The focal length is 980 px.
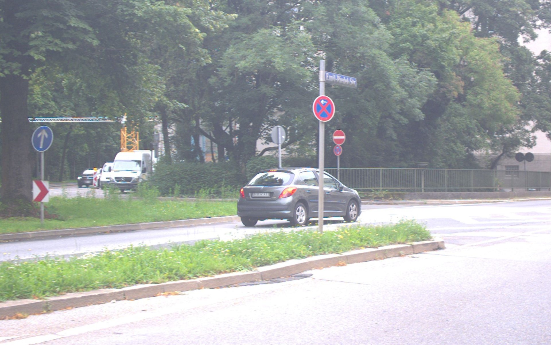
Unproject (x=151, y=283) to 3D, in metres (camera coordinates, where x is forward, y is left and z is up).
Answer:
(11.10, 1.37, -1.29)

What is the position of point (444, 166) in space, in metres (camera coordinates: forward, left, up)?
(51.00, -8.84, 0.16)

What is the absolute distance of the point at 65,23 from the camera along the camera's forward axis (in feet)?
75.7

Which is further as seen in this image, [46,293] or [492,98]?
[492,98]

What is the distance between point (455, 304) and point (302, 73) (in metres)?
25.5

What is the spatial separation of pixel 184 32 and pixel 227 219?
5519mm

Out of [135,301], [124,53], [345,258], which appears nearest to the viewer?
[135,301]

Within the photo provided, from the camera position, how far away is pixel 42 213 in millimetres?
25578

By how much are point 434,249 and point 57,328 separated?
29.5ft

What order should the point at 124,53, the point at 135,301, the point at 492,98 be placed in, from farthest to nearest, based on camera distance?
the point at 492,98 → the point at 124,53 → the point at 135,301

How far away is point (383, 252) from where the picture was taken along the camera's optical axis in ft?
50.1

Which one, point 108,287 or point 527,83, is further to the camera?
point 527,83

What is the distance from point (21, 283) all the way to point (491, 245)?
1133 centimetres

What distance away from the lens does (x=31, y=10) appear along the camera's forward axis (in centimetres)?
2355

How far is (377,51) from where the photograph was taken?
37.7m

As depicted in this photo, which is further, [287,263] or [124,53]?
[124,53]

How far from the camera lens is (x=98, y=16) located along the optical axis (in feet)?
82.9

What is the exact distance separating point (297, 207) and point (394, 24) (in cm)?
2448

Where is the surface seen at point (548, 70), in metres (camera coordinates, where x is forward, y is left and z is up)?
(61.94, -17.32, 6.15)

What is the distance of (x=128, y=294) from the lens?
412 inches

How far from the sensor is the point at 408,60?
43.1 meters

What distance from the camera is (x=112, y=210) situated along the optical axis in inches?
1093

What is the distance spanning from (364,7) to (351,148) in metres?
9.39
